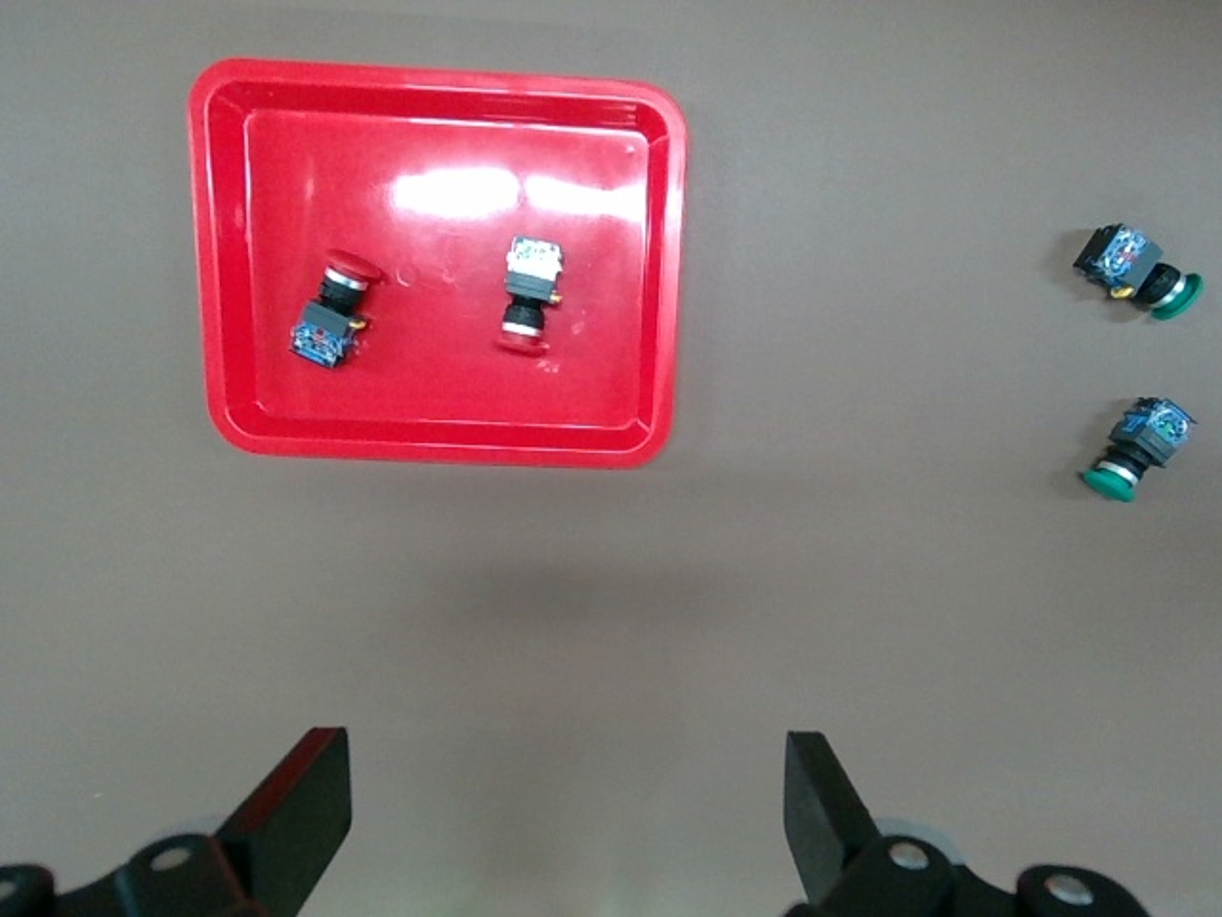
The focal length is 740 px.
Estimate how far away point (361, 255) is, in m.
0.534
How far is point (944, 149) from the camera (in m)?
0.531
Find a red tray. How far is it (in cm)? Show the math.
Pixel: (413, 170)
Edges: (199, 253), (678, 277)
Span in the image = √((678 - 199)² + (277 - 253)²) = 480 px
Real span ≈ 33.0 cm
Depth = focal length · real span / span in the image = 740 · 33.0 / 480 = 50.9 cm
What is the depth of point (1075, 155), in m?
0.535
